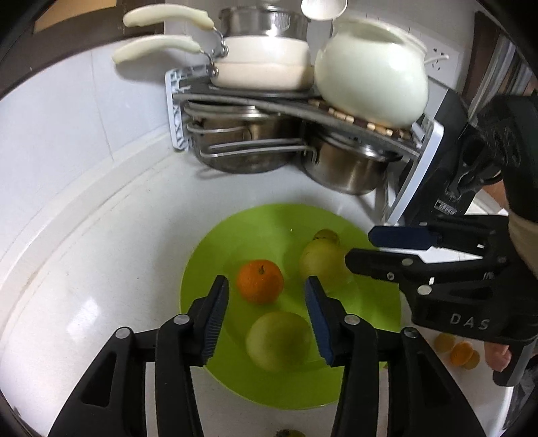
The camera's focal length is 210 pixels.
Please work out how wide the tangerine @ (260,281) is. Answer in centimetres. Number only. 4.1
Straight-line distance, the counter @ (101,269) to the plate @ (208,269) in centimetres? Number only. 14.5
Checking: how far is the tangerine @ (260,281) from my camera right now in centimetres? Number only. 16.5
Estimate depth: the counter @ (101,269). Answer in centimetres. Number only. 18.9
